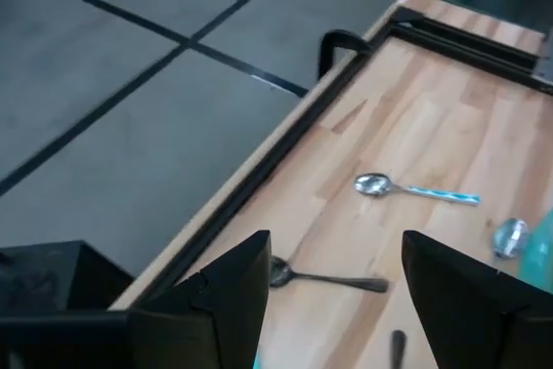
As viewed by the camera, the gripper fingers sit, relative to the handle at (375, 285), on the left.
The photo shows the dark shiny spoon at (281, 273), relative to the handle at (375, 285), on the left.
